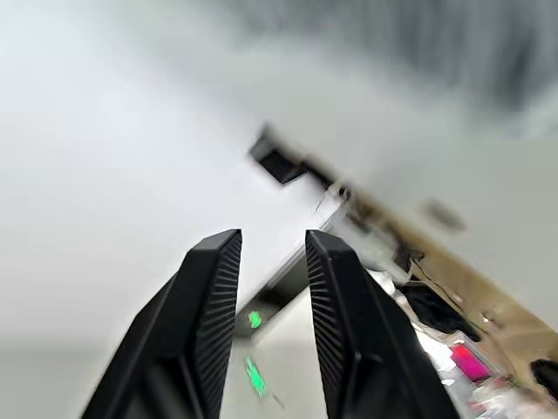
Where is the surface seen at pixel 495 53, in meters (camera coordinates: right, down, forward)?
(0.078, -0.061, 0.094)

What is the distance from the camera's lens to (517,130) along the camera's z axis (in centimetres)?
11.5

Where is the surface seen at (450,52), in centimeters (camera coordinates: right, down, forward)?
(7.0, -7.1, 10.9)

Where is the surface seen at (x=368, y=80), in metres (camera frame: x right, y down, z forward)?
(0.057, -0.094, 0.174)

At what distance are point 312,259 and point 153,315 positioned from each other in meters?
0.045

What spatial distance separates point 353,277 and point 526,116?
107 millimetres

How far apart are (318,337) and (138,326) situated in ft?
0.146

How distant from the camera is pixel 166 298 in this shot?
0.200 ft

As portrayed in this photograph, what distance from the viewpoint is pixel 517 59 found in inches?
3.54

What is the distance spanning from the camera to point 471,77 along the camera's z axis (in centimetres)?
11.1

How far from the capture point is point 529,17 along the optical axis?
76 millimetres

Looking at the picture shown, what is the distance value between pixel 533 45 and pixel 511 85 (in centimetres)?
2.0

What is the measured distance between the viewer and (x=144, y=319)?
60 mm

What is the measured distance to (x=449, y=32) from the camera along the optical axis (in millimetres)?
102

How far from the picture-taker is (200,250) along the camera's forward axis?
7.2cm

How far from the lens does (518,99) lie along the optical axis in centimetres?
10.2
